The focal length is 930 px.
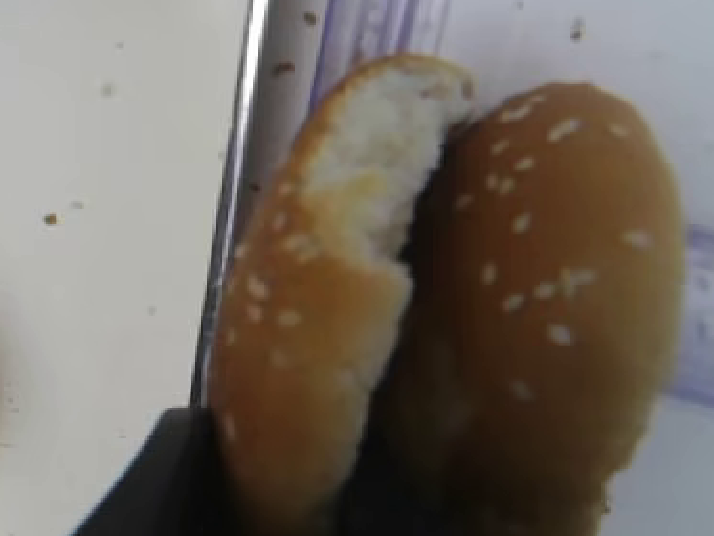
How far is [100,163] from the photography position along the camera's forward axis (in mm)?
197

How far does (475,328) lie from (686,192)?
7.7cm

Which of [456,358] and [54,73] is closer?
[456,358]

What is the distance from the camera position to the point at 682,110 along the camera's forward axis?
168 mm

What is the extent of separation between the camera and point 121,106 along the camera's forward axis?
191mm

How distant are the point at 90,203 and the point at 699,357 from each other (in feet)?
0.41

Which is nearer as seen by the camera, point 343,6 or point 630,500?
point 343,6

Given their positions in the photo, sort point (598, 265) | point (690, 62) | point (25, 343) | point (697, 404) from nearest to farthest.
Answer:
point (598, 265) < point (690, 62) < point (697, 404) < point (25, 343)

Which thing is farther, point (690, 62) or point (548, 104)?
point (690, 62)

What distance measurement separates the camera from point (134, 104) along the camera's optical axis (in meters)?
0.19

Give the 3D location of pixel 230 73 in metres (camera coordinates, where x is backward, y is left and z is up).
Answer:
(-0.183, 0.025, 0.039)

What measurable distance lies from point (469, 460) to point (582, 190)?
3.4cm

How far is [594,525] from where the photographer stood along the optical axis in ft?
0.38

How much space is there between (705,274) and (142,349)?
11.8cm

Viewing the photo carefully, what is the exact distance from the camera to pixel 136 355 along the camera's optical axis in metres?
0.21

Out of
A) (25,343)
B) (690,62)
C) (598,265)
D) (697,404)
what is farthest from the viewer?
(25,343)

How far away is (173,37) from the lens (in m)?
0.18

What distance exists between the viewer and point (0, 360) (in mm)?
221

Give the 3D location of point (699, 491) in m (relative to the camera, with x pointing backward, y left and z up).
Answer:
(-0.193, -0.066, -0.043)

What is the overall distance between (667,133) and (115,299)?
0.391ft

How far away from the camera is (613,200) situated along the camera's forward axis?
110 millimetres

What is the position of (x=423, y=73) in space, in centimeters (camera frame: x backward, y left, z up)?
(-12.7, -0.9, 2.6)

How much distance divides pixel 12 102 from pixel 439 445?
0.13 m
